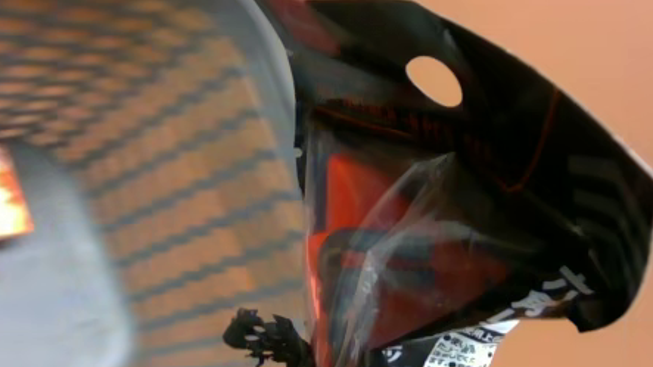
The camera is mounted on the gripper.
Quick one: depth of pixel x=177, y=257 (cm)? Looks like 42.8 cm.
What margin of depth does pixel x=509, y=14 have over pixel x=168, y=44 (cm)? Close to 9.6 cm.
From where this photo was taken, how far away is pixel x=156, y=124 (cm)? I'd say 41.4 cm.
